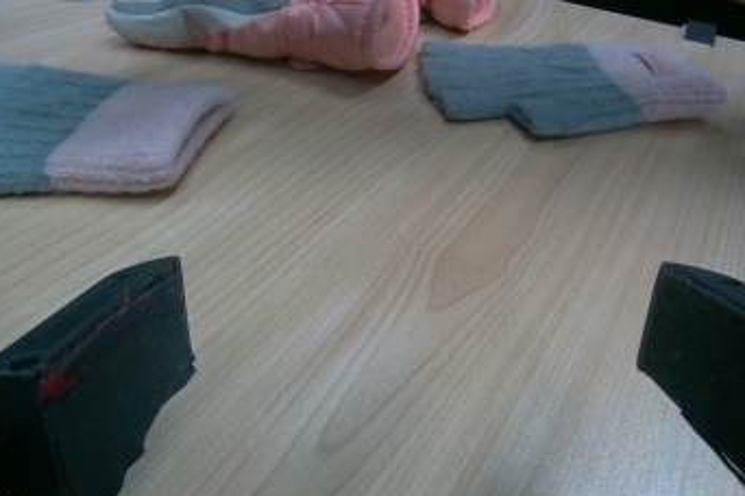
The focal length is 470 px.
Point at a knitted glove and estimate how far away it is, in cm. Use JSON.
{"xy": [351, 35], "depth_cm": 25.2}
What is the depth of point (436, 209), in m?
0.20
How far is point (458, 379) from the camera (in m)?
0.14
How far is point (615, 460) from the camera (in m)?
0.12
